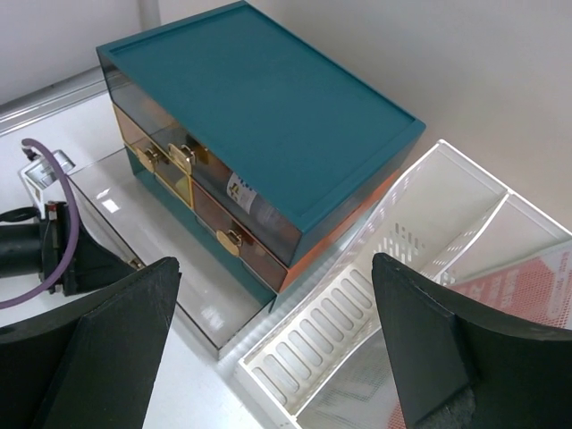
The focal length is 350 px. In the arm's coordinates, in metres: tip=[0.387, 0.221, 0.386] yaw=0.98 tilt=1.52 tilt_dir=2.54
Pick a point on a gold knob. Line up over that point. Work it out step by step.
Gold knob: at (231, 240)
Where the gripper would land: (229, 405)
Offset right in the image ≈ -0.019 m
Offset up in the image ≈ 0.149 m
Image right, in the arm's axes = (cos(yaw), sin(yaw)) = (cos(0.98), sin(0.98)) = (0.557, 0.830)
Image up, in the arm's axes = (-sin(yaw), cos(yaw)) = (-0.830, 0.557)
Move = offset right × image right + offset up × image up = -0.019 × (0.557, 0.830) + 0.149 × (-0.830, 0.557) = (-0.134, 0.067) m
New position = tip + move = (0.387, 0.221) + (-0.134, 0.067) = (0.253, 0.288) m
Distance to move = √((-0.134)² + 0.067²) = 0.150 m
Lined up before the move (within 0.02 m)? 0.150 ≥ 0.02, so no
